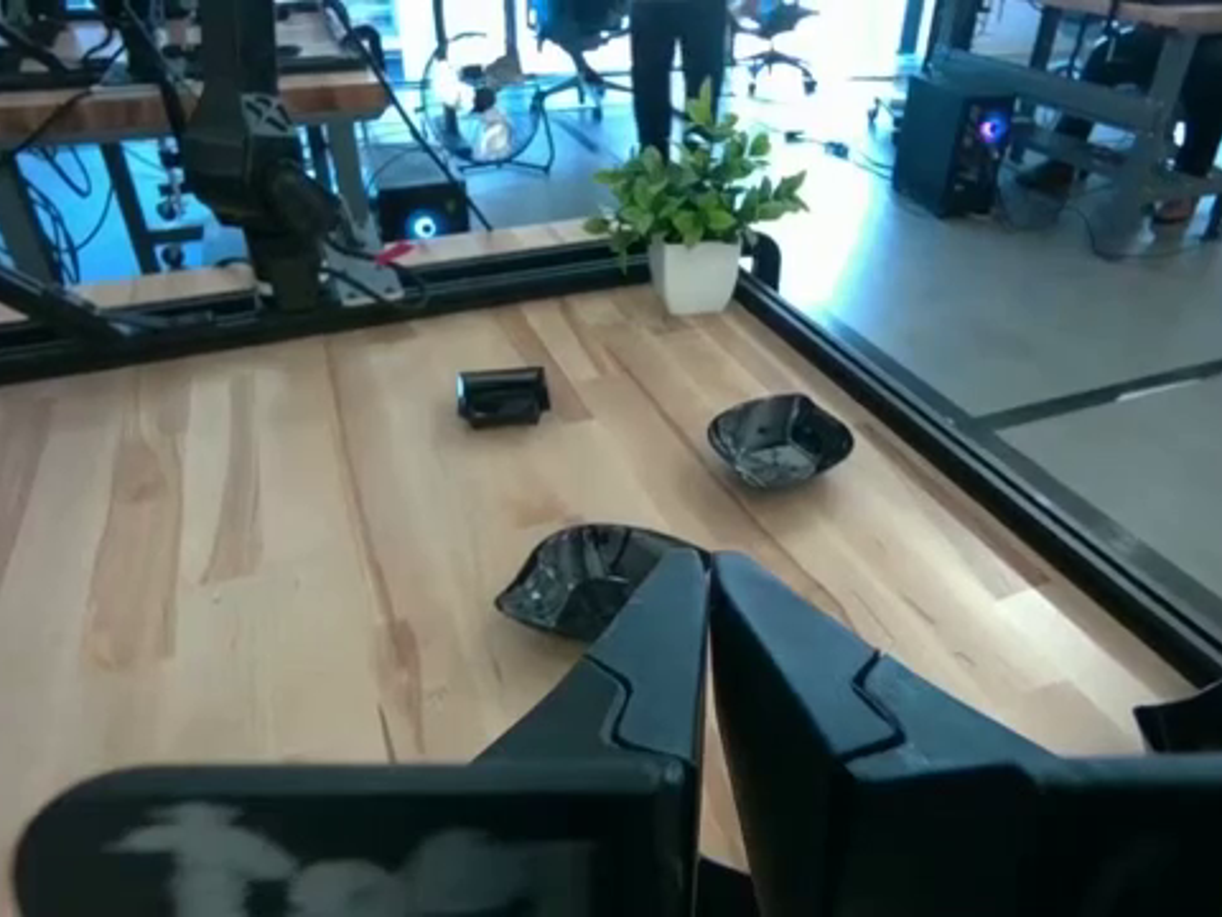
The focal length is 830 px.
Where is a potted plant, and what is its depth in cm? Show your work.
Position in the image: (691, 202)
Opposite edges: (649, 251), (765, 136)
Size in pixels = √((765 - 649)² + (251 - 136)²) = 163 px
Real size ≈ 13.2 cm
Depth = focal length · real size / size in pixels = 830 · 13.2 / 163 = 67.2 cm
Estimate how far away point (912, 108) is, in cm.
347.4
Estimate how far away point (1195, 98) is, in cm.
304.8
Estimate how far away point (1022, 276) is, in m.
2.999
